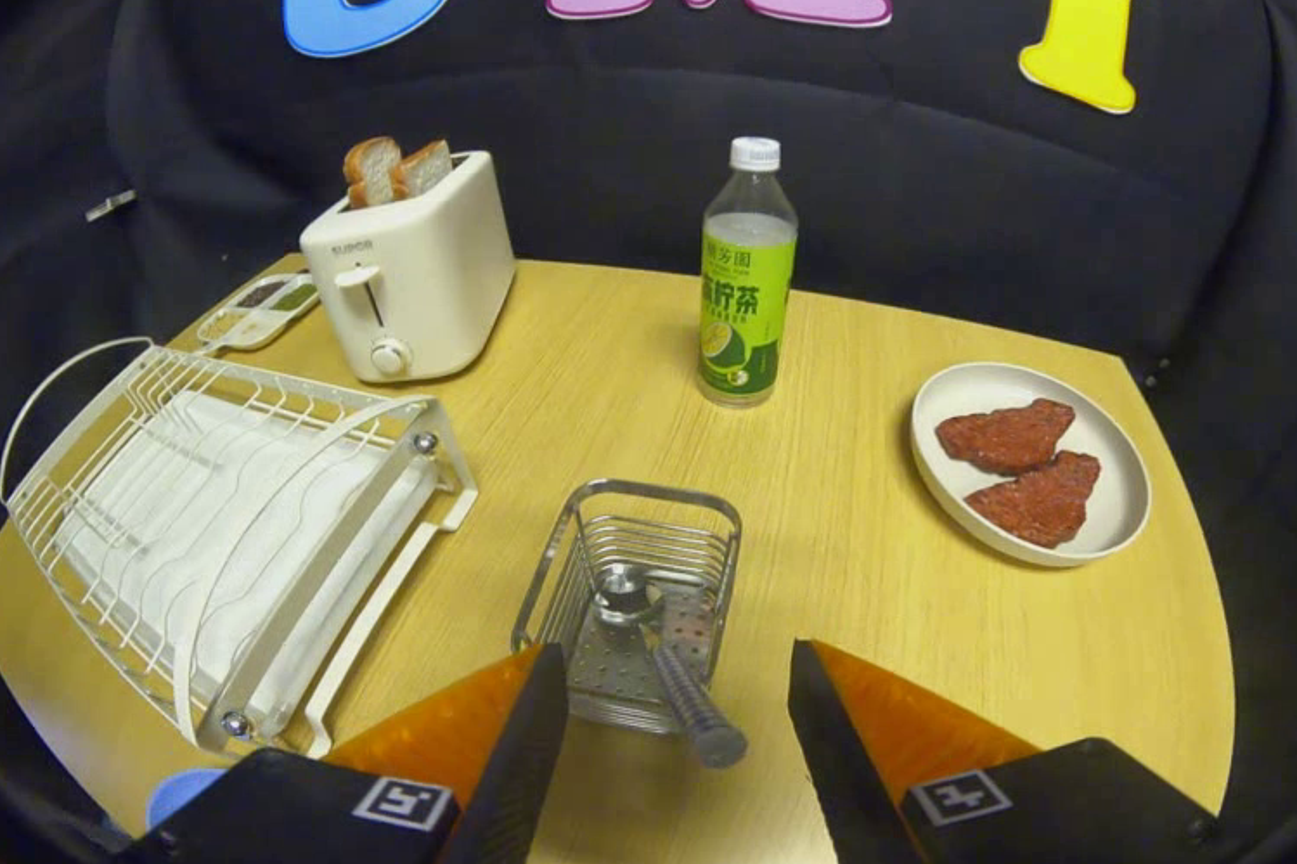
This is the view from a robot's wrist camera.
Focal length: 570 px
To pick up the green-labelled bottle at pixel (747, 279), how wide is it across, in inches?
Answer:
Best guess: 2.2 inches.
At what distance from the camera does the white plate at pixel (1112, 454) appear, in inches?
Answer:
Maybe 13.4 inches.
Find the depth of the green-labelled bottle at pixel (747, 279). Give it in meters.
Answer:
0.330 meters.
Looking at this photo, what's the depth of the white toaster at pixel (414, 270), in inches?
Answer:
About 13.9 inches.
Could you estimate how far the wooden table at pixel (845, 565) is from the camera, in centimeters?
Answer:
That's 29.7 centimeters.
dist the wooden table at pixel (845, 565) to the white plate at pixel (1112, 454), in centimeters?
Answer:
About 24.6 centimeters.
